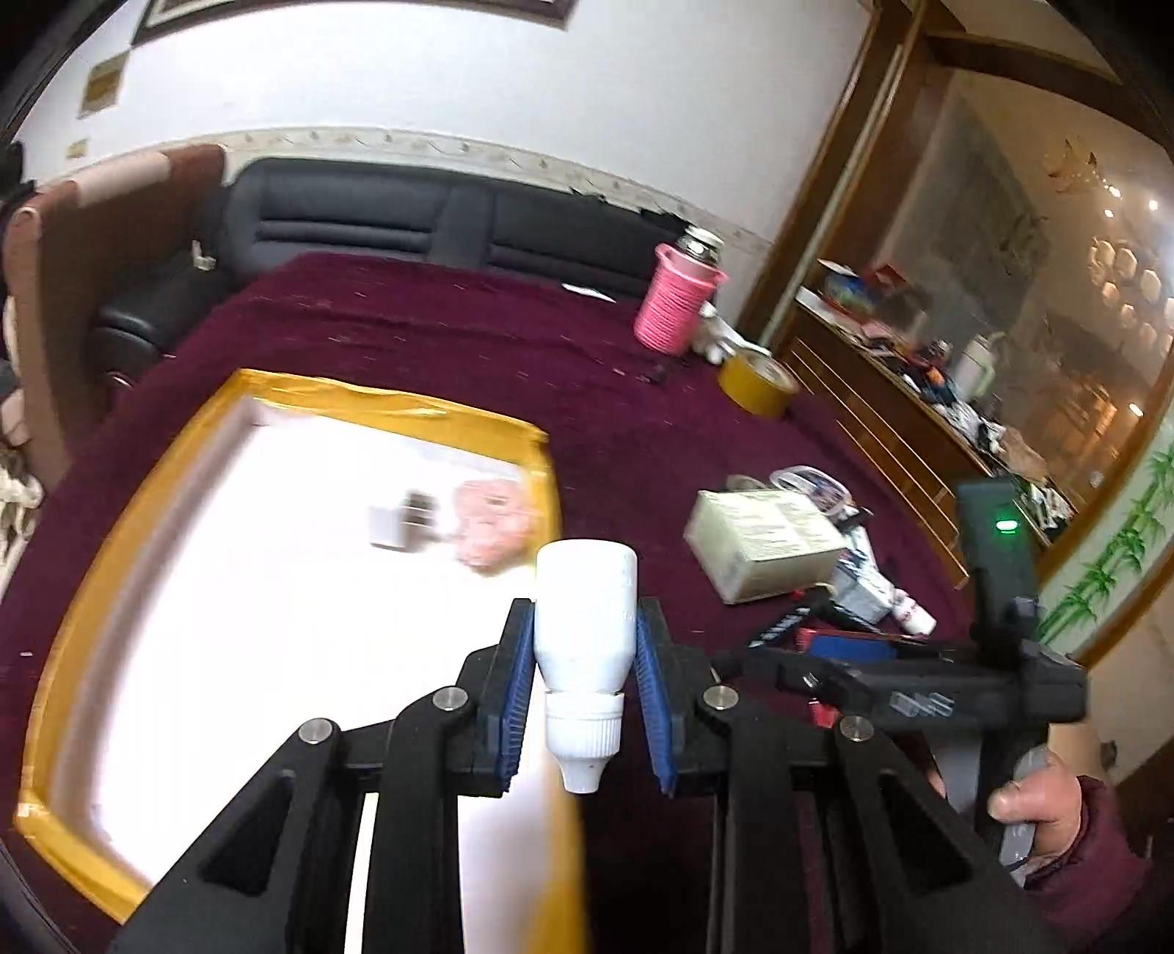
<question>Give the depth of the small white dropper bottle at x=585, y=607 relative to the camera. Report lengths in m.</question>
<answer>0.110</answer>
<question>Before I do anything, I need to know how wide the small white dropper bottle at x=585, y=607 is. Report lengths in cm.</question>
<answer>2.3</answer>
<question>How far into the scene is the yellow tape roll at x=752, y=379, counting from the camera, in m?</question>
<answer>0.560</answer>
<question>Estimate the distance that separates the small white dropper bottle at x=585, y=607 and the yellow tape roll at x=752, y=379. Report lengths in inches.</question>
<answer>21.0</answer>
